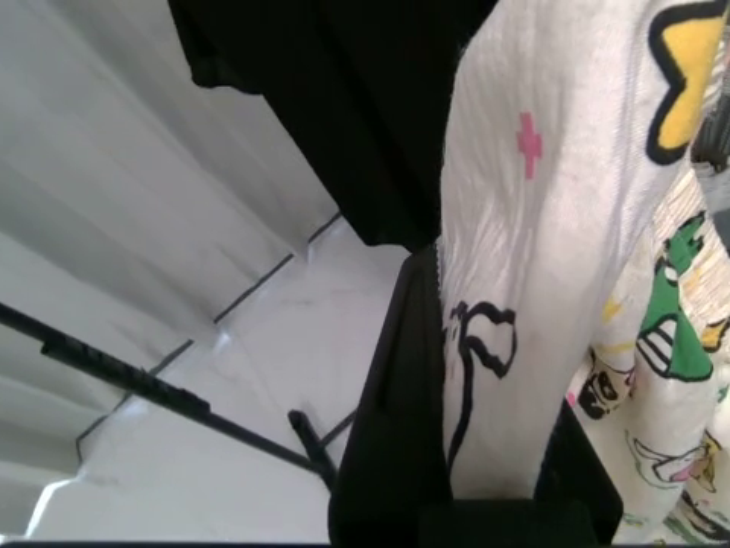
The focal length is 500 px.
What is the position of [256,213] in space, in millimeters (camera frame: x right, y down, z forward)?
(-307, -171, 1439)

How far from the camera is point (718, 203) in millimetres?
759

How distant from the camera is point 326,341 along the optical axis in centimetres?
142.4

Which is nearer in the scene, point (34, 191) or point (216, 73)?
point (216, 73)

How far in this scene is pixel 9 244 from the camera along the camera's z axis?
3.652 feet

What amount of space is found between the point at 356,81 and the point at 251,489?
1028 millimetres

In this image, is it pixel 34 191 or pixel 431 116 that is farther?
pixel 34 191

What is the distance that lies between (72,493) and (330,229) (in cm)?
110.0

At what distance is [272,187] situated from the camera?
1435mm

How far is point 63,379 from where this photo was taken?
142.4 cm

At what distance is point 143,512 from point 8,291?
0.67m

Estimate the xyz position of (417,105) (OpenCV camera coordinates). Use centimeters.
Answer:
(7.4, -23.3, 68.3)

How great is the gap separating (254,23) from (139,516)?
4.219 ft

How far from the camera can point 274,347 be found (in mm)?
1488

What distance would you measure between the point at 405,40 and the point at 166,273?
1.05 metres

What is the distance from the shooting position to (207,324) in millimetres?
1565

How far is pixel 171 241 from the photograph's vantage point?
53.52 inches

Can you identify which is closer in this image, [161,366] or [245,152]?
[245,152]

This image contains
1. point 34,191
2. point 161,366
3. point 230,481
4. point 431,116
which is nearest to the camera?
point 431,116

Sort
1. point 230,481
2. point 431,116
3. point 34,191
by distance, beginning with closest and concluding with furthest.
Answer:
1. point 431,116
2. point 34,191
3. point 230,481

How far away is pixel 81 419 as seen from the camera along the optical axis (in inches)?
60.05

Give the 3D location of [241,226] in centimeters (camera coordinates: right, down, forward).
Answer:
(-35.6, -13.8, 146.3)

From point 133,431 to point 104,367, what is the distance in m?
0.98
